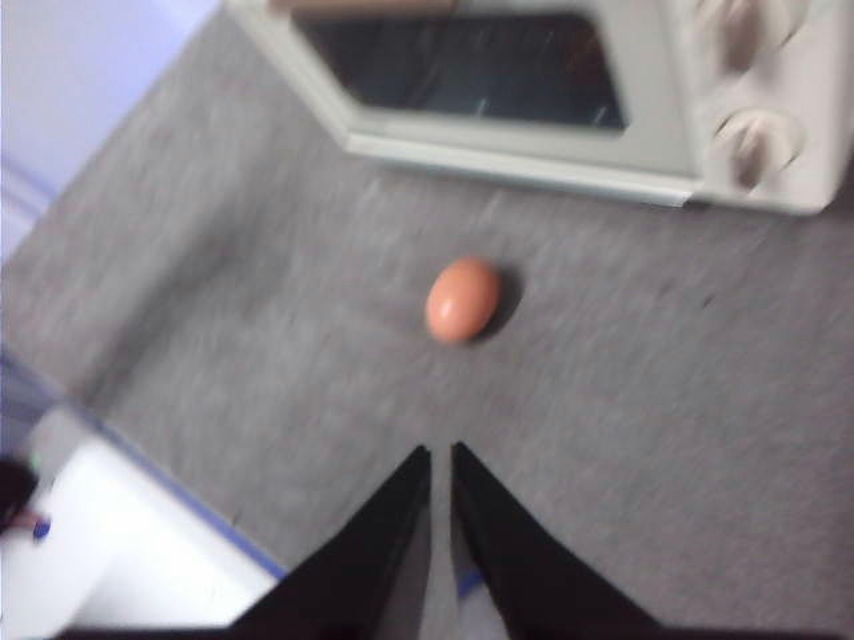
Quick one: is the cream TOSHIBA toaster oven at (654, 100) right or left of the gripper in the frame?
right
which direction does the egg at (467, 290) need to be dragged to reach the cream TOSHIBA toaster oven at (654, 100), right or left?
right
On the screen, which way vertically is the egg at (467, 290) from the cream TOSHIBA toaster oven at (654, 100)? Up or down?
down
